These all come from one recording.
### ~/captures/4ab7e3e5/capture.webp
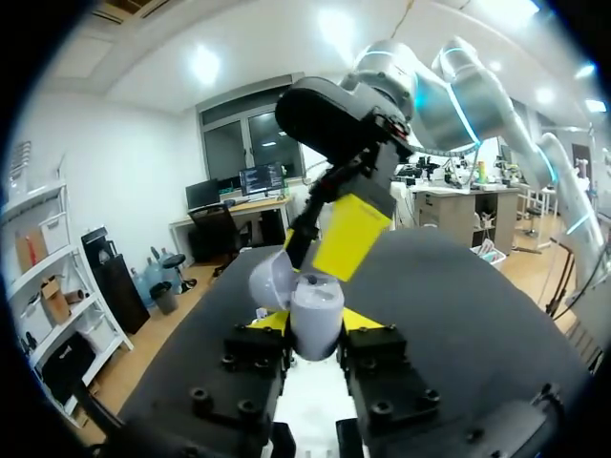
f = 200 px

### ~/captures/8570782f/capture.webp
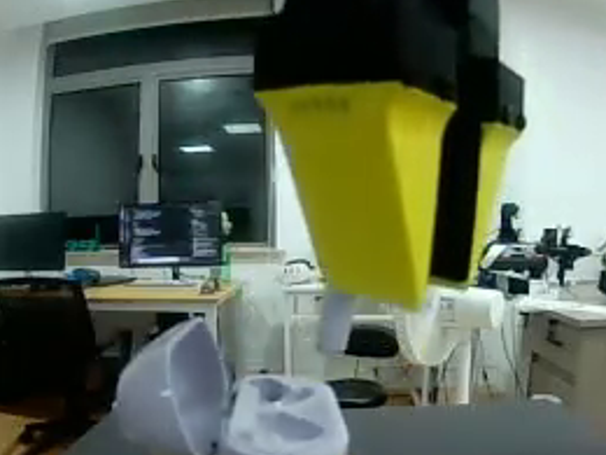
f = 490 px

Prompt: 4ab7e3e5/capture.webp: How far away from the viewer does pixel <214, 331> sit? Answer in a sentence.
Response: That's 295 mm.

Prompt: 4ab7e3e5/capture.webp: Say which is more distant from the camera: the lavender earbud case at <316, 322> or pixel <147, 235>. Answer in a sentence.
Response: Pixel <147, 235> is farther.

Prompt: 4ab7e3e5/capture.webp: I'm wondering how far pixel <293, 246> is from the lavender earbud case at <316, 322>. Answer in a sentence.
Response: It comes to 111 mm.

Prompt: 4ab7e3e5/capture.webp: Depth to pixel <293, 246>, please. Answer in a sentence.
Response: I'd estimate 188 mm.

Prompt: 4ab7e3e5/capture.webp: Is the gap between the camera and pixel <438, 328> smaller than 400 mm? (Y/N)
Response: Y

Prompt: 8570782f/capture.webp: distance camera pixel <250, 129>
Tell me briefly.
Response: Depth: 3048 mm.

